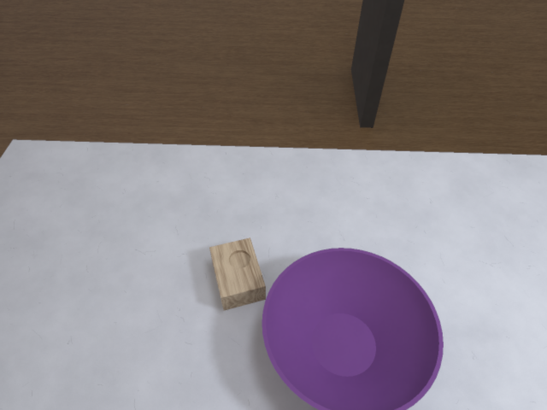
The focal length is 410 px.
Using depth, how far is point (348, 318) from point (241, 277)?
11.9 centimetres
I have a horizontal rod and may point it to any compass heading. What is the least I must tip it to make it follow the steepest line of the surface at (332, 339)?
0 degrees
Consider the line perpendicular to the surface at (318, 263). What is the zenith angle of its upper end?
55 degrees
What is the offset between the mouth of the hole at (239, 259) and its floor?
0.5 centimetres
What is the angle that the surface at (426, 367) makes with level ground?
57 degrees
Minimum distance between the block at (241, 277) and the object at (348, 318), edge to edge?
2.3 centimetres
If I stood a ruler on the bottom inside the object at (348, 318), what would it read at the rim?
5.0 centimetres
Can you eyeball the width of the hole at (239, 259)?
2.3 centimetres
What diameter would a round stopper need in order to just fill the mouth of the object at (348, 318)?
15.4 centimetres
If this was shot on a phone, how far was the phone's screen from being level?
40 degrees
